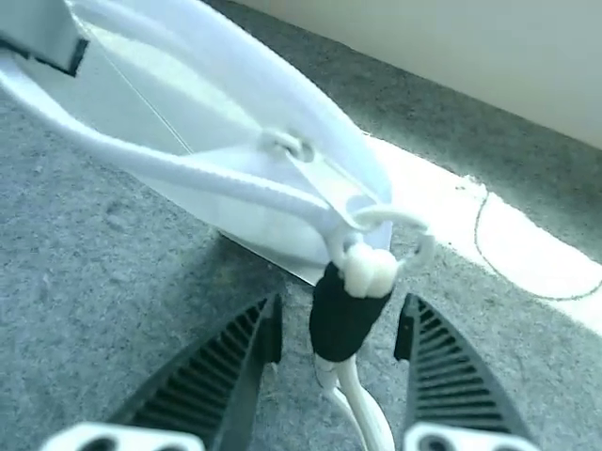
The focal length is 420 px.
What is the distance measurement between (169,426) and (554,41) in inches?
16.43

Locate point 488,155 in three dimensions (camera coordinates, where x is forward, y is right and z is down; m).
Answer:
(0.382, 0.159, -0.063)

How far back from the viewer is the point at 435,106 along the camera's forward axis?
0.42 m

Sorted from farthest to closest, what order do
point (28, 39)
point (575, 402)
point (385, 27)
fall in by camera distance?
point (385, 27) > point (575, 402) > point (28, 39)

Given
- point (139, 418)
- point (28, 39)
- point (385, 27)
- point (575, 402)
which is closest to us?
point (139, 418)

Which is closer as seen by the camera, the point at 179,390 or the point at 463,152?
the point at 179,390

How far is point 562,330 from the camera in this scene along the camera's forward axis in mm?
276

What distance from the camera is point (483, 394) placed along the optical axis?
8.6 cm

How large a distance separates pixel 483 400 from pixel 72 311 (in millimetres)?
265

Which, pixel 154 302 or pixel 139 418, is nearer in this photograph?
pixel 139 418

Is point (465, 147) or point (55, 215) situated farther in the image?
point (465, 147)

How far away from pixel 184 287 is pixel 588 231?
0.30 m

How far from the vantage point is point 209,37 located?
0.331ft

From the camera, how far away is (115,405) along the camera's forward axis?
0.778ft

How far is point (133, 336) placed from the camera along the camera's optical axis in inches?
10.33

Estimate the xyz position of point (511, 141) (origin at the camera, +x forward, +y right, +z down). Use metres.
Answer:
(0.396, 0.186, -0.079)

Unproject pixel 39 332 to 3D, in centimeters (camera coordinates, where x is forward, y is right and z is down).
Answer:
(26.2, -16.7, 6.6)

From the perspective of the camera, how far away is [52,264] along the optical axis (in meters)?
0.29

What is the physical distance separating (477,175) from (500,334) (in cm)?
14.8

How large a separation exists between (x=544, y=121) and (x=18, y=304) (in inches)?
18.14

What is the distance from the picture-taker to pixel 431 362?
97mm

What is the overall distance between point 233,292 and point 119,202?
12.5 cm

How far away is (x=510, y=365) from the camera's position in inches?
10.25
